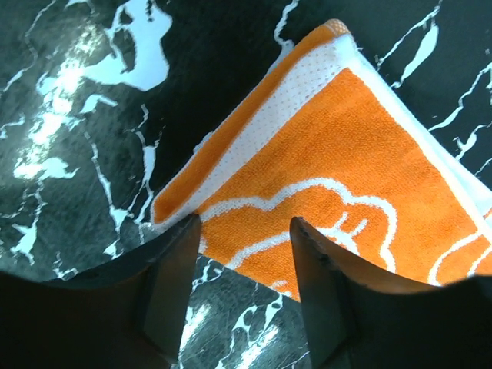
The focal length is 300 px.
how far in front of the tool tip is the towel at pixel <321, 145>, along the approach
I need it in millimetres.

26 mm.

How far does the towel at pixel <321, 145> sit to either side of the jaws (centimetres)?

Right 3.7 cm.

